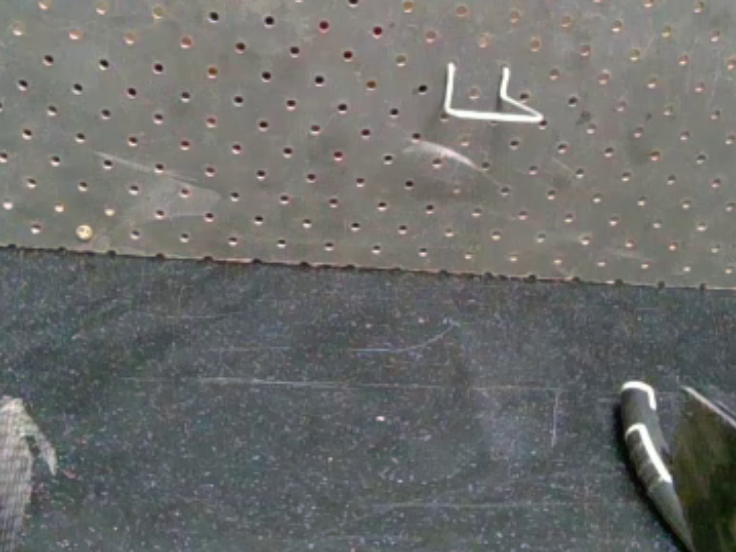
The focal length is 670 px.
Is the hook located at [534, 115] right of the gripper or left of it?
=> right
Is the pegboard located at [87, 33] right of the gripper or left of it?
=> left
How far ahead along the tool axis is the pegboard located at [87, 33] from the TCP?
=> 23.9 cm
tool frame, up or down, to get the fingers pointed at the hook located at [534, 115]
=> down
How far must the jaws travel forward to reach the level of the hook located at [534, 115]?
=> 25.1 cm
